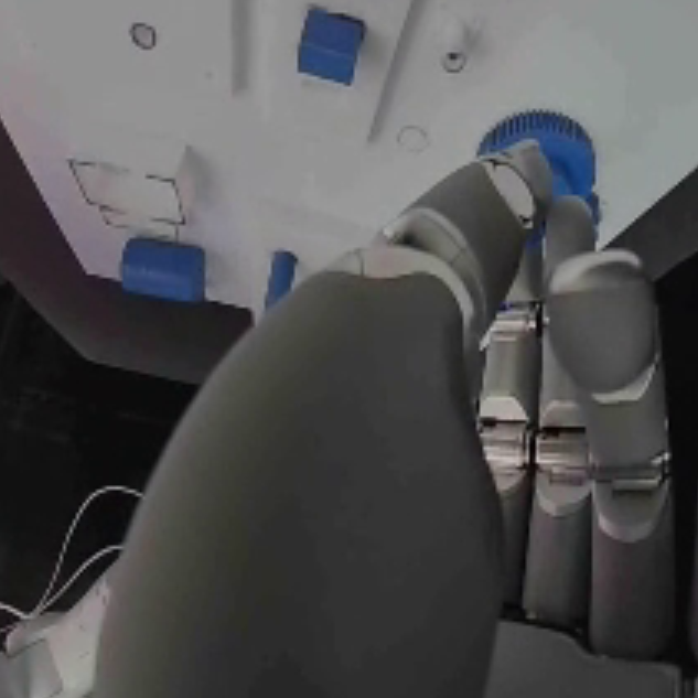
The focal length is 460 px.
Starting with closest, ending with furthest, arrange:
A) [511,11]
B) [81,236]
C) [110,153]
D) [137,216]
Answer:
1. [511,11]
2. [110,153]
3. [137,216]
4. [81,236]

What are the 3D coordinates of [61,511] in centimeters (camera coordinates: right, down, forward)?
(-86.4, 36.9, 117.0)

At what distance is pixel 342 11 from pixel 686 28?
0.134 metres

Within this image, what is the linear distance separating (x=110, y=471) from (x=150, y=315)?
0.944 meters

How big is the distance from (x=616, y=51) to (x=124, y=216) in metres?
0.292

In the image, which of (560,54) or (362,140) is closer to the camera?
(560,54)

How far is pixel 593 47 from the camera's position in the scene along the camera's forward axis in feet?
0.475

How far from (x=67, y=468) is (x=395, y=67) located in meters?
1.400

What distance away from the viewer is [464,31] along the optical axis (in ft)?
0.510

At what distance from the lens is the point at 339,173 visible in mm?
241

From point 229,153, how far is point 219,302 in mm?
176

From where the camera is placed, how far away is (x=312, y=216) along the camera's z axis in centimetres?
27.2

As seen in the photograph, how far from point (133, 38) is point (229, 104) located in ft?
0.179

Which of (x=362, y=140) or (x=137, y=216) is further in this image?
(x=137, y=216)

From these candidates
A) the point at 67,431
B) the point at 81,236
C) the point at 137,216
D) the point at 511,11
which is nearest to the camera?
the point at 511,11

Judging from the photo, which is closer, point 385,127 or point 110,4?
point 110,4

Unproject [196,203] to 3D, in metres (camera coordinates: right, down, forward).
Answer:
(-0.101, -0.075, 0.283)

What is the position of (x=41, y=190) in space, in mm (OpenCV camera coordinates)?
(-231, -92, 289)

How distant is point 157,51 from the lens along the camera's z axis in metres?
0.176

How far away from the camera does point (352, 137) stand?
0.204m

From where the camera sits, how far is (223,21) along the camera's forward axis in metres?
0.161

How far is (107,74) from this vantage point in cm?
18.8

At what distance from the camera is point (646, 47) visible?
0.445 feet
